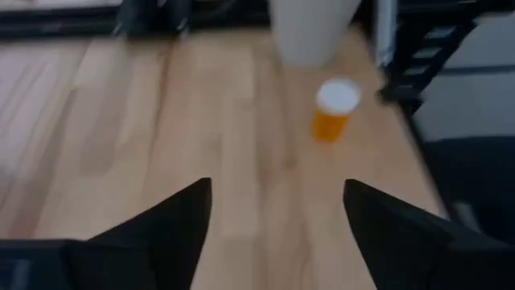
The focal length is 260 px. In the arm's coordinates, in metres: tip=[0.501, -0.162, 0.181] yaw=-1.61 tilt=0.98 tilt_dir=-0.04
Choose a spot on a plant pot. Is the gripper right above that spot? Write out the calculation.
Plant pot: pixel (310, 32)
Going straight down, the gripper lands at: (272, 275)
Gap right in the picture ≈ 0.057 m
Gap up in the picture ≈ 0.276 m
Picture right, in the arm's axes = (cos(yaw), sin(yaw)) = (cos(-1.61), sin(-1.61)) = (-0.039, -0.999)
Picture up, in the arm's axes = (-sin(yaw), cos(yaw)) = (0.999, -0.039)
Move = gap right × picture right + gap up × picture up = 0.057 × (-0.039, -0.999) + 0.276 × (0.999, -0.039) = (0.274, -0.068) m
Goal = tip + move = (0.501, -0.162) + (0.274, -0.068) = (0.775, -0.230) m
Distance to move = √(0.274² + (-0.068)²) = 0.282 m
Lined up (within 0.02 m)? 0.282 ≥ 0.02, so no
